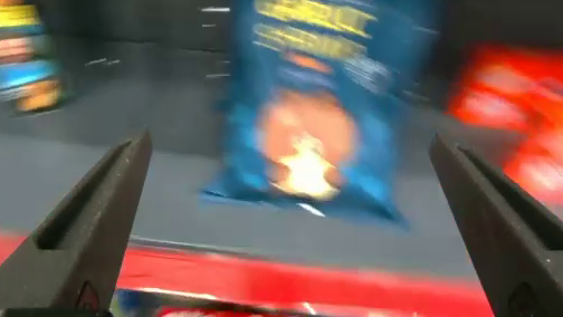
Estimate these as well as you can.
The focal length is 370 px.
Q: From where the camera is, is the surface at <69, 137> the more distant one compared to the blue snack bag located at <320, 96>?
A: Yes
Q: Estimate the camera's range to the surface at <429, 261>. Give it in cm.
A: 34.8 centimetres
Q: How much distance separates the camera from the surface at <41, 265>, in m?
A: 0.070 metres
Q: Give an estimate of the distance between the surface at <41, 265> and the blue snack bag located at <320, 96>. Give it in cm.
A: 27.4 centimetres
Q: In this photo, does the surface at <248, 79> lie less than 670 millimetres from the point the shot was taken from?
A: Yes
